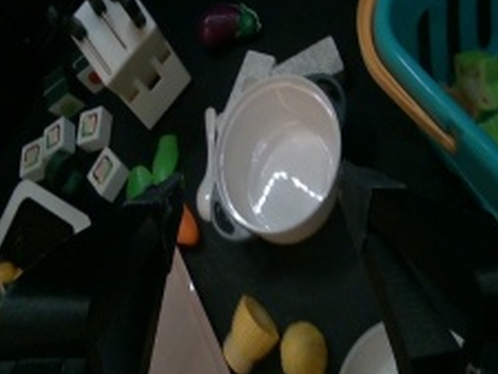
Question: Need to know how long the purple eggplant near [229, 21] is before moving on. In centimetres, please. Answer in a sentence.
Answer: In real life, the purple eggplant near [229, 21] is about 7.3 cm long.

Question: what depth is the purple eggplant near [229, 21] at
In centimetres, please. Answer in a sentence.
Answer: The purple eggplant near [229, 21] has a depth from the camera of 42.9 cm.

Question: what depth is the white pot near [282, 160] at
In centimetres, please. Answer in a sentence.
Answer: In this image, the depth of the white pot near [282, 160] is roughly 36.5 cm.

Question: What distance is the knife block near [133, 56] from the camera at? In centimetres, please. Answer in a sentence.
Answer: The knife block near [133, 56] has a depth from the camera of 36.0 cm.

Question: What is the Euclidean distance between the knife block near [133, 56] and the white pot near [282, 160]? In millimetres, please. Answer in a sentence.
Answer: Between the knife block near [133, 56] and the white pot near [282, 160], the distance is 174 mm.

